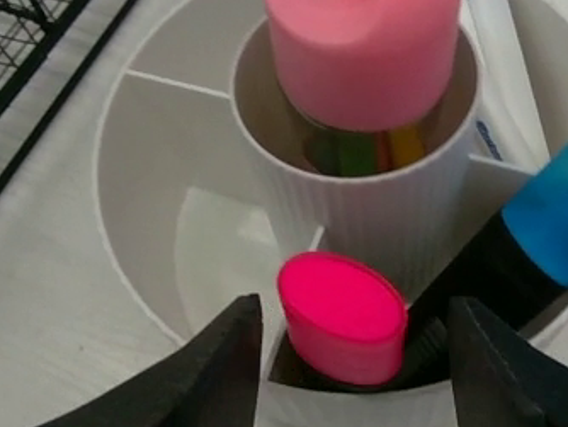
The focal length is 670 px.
Operator: From this vantage point, how far off is the spot at pixel (408, 235)?
Robot: The spot at pixel (408, 235) sits about 17.1cm away.
Operator: What's the spatial distance between the spot at pixel (230, 342) and the spot at pixel (255, 118)?
Robot: Close to 6.6cm.
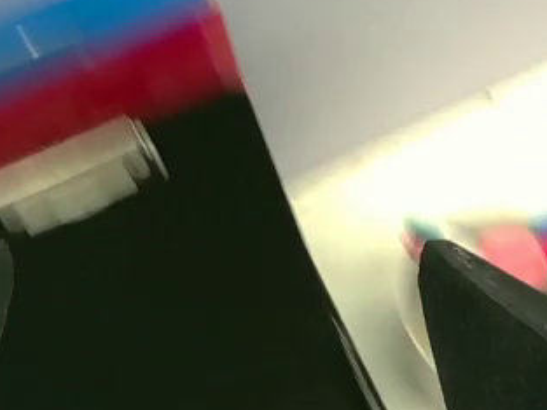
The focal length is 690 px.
Operator: From this vantage point, how far off is the spot at pixel (159, 342)?
Robot: The spot at pixel (159, 342) sits about 40.3cm away.
Operator: What's the spatial distance between the spot at pixel (357, 182) and the spot at pixel (119, 388)?
Robot: Close to 34.2cm.
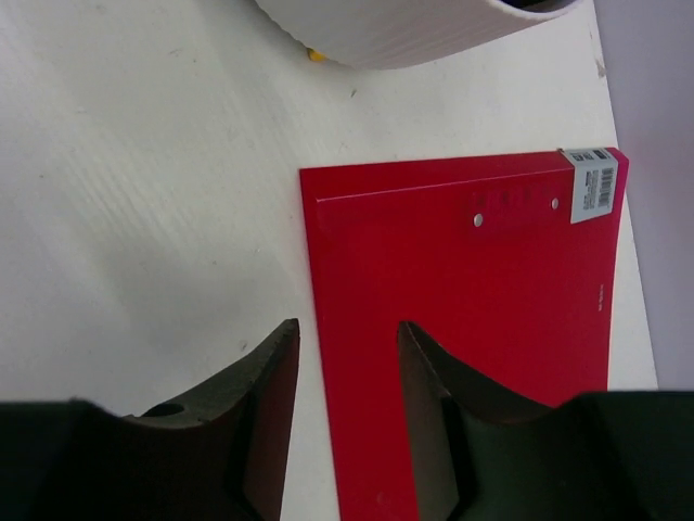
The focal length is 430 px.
Operator: From this vantage point, how far off is the spot at pixel (509, 417)?
Robot: The spot at pixel (509, 417) sits about 6.5cm away.
Operator: What's the spatial distance between the spot at pixel (321, 148) and the spot at pixel (509, 417)?
Robot: Close to 15.9cm.
